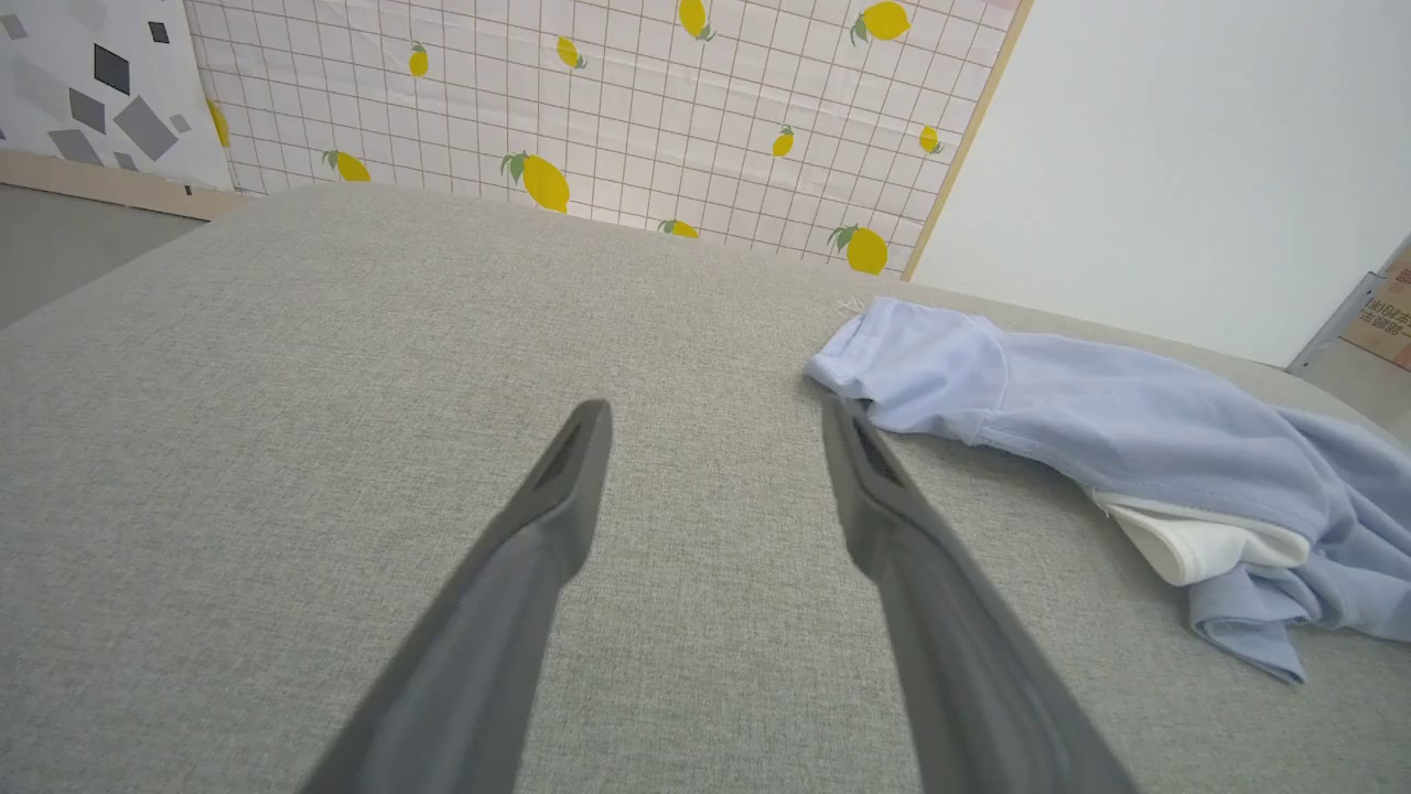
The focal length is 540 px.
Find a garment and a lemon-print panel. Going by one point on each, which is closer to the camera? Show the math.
Garment: at (1102, 419), depth ≈ 25.0 cm
Lemon-print panel: at (617, 122), depth ≈ 87.3 cm
Compare the depths: 25.0 < 87.3
Answer: garment
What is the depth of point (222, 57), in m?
0.822
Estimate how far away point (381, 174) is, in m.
0.931
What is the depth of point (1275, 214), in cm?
108.8
